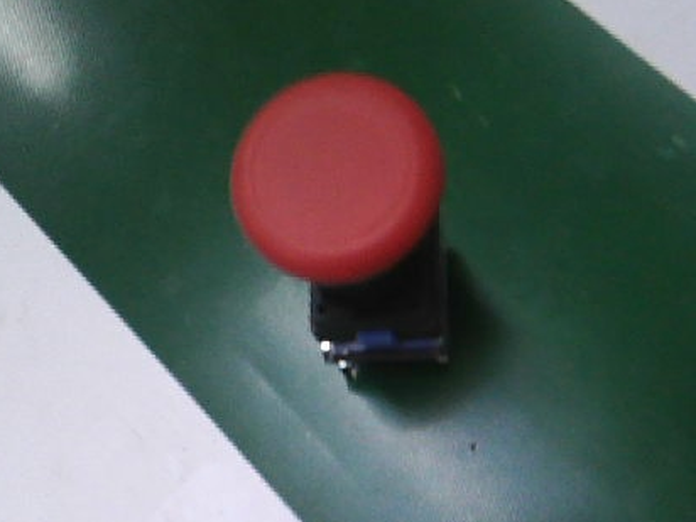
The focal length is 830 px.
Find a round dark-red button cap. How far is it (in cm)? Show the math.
Location: (338, 171)
Endpoints: (262, 252), (413, 102)
Size in pixels = sqrt((413 - 262)^2 + (252 - 102)^2) = 213 px
Actual size: about 3.6 cm
Depth = focal length * actual size / size in pixels = 830 * 3.6 / 213 = 14.0 cm
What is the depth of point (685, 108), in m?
0.221
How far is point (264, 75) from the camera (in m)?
0.243
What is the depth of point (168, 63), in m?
0.248
